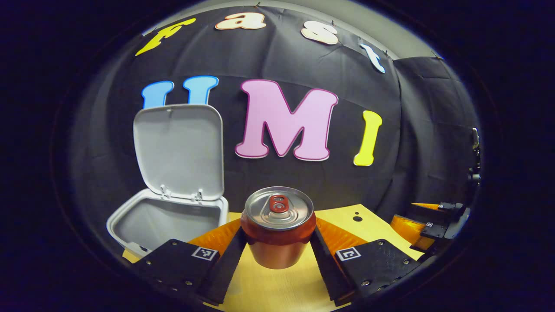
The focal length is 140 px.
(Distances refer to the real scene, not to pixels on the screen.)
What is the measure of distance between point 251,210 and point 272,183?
17.41 inches

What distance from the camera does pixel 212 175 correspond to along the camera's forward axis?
23.5 cm

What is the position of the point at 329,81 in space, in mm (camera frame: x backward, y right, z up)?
(-437, 204, 353)

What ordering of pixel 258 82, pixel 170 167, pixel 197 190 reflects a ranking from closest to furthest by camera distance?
1. pixel 170 167
2. pixel 197 190
3. pixel 258 82

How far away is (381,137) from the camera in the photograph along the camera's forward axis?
0.551 meters

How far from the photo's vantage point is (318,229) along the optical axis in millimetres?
108

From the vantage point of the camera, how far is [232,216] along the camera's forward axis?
0.556 meters

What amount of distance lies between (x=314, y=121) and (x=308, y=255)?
546mm

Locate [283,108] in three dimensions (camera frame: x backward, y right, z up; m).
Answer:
(-0.443, 0.020, 0.203)

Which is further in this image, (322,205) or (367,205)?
(367,205)

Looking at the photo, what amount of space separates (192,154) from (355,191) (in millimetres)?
727

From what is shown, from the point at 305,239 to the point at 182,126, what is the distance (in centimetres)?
24.9

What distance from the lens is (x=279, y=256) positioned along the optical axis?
0.317 feet

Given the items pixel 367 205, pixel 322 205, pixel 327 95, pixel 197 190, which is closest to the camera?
pixel 197 190

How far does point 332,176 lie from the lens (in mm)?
571

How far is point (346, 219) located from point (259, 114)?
652 millimetres

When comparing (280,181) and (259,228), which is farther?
(280,181)

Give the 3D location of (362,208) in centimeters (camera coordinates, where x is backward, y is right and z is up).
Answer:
(-64.6, 48.3, -31.4)

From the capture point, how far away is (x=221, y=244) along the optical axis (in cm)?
8.3

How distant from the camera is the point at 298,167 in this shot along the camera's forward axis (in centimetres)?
53.4

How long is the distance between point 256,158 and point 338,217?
50.6 centimetres

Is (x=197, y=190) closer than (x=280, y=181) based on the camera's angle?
Yes

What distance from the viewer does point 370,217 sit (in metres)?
0.552
